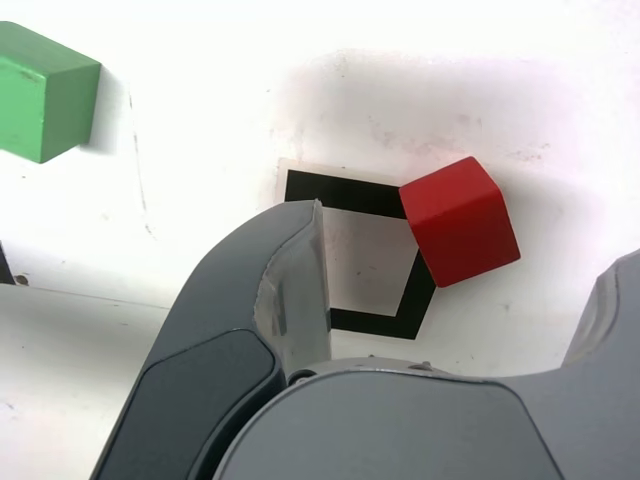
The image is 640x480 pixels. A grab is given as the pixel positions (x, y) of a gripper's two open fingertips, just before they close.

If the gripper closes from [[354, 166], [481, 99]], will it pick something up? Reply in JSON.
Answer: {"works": false, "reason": "misses"}

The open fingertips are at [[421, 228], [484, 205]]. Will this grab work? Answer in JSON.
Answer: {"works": false, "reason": "too_narrow"}

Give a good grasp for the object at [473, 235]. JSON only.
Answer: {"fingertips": [[392, 233], [512, 186]]}

